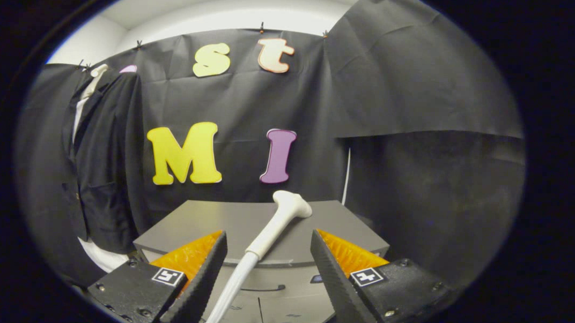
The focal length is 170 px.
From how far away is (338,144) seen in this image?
77.6cm

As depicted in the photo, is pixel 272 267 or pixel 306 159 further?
pixel 306 159

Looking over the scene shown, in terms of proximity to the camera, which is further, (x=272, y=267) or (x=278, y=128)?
(x=278, y=128)

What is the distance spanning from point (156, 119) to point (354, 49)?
94.2 cm

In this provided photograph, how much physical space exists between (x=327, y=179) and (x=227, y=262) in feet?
2.173

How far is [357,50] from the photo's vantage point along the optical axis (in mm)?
491

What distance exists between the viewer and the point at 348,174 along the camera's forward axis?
0.807 meters

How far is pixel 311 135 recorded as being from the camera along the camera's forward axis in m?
0.800

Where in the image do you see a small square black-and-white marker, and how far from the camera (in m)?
[169, 276], 0.052 m

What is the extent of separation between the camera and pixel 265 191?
78.3 centimetres

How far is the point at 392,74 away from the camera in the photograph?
368mm

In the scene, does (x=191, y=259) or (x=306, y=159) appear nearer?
(x=191, y=259)

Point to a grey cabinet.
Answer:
(225,222)

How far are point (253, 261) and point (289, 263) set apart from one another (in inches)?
2.30

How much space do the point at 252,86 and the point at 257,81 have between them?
41mm

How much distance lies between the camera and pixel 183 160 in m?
0.666

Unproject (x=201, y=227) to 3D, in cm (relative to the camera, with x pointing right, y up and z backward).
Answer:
(-19.4, -17.3, -33.2)

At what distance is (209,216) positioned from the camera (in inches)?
15.68

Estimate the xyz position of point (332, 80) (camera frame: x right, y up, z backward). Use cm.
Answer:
(22.8, 45.6, -74.3)
